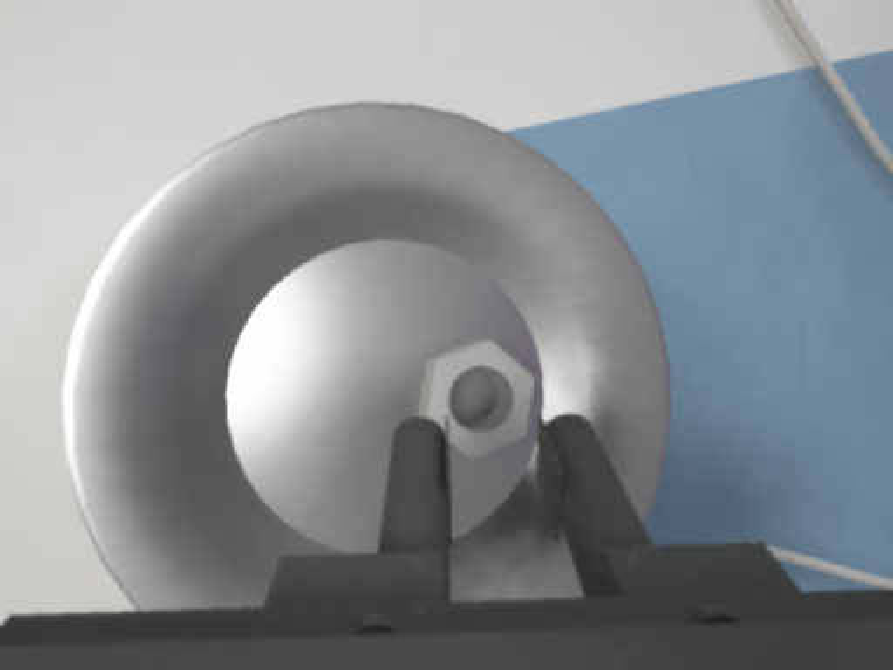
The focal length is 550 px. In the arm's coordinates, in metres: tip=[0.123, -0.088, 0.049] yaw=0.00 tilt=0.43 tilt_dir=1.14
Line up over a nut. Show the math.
Nut: at (506, 405)
Going straight down, the gripper lands at: (413, 396)
Error right in the picture: about 0.035 m
Error up in the picture: about -0.004 m
Picture right, in the arm's axes = (cos(yaw), sin(yaw)) = (cos(0.00), sin(0.00)) = (1.000, 0.000)
Picture up, in the arm's axes = (-sin(yaw), cos(yaw)) = (0.000, 1.000)
Move = error right * picture right + error up * picture up = 0.035 * (1.000, 0.000) + (-0.004) * (0.000, 1.000) = (0.035, -0.004) m
Target = tip + move = (0.123, -0.088) + (0.035, -0.004) = (0.158, -0.092) m
Distance to move = sqrt(0.035^2 + (-0.004)^2) = 0.035 m
Lined up to begin with (within 0.02 m)? 0.035 >= 0.02, so no
